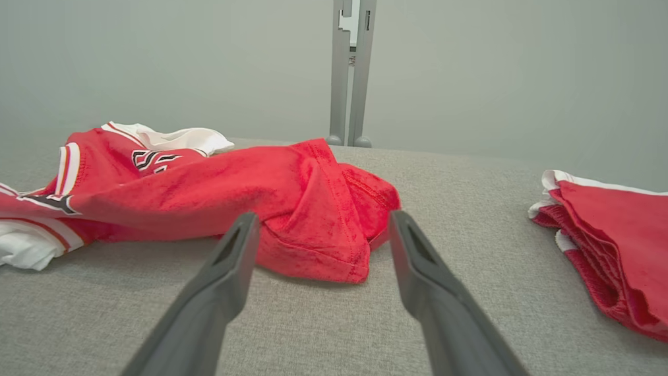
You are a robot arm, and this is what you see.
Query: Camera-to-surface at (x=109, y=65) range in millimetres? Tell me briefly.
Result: Around 721mm.
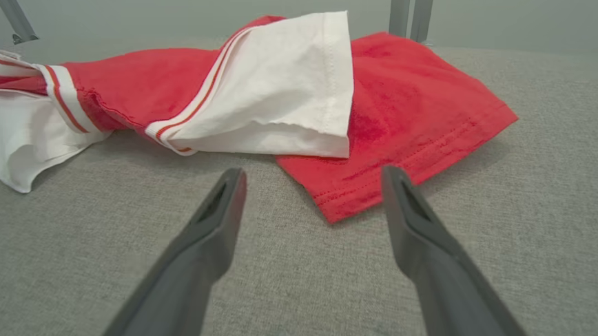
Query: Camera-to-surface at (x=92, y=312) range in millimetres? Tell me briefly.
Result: Around 179mm.
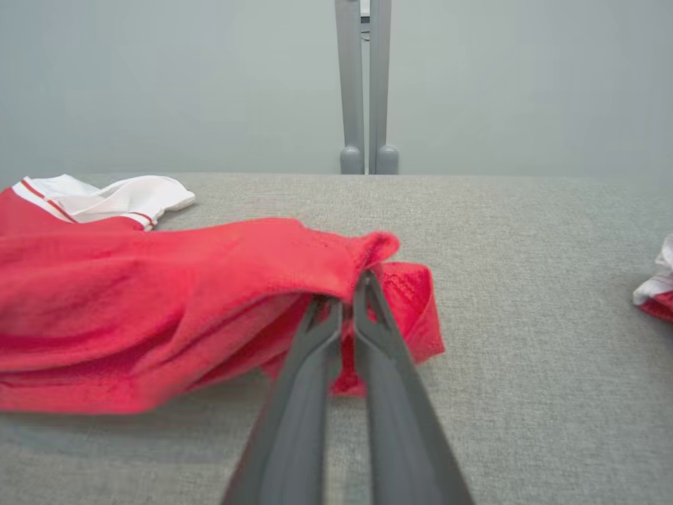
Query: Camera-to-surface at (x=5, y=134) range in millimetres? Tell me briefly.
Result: Around 703mm.
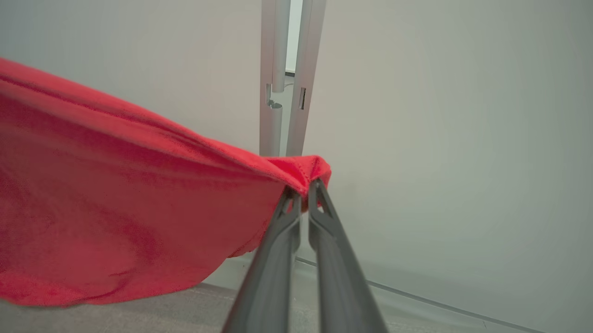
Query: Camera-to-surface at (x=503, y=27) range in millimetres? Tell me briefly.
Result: Around 302mm.
